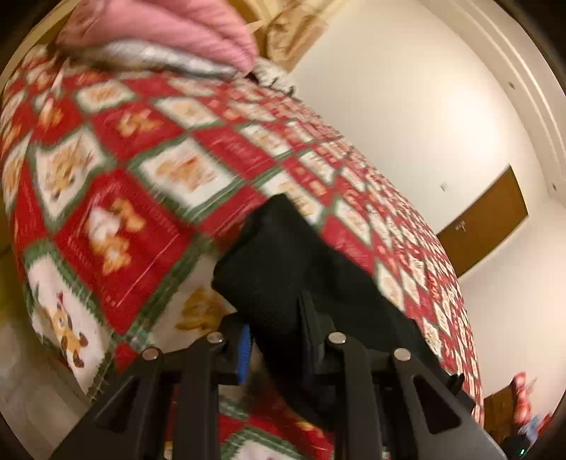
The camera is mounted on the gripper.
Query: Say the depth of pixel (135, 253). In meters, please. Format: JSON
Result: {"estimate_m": 0.123}
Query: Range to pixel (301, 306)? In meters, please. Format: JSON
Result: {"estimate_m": 0.108}
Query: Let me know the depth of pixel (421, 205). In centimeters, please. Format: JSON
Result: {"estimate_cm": 213.4}
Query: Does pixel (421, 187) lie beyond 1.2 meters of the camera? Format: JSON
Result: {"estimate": true}
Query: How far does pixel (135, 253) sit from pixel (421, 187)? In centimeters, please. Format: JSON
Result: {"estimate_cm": 267.2}
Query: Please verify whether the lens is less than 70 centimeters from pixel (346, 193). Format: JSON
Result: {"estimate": true}
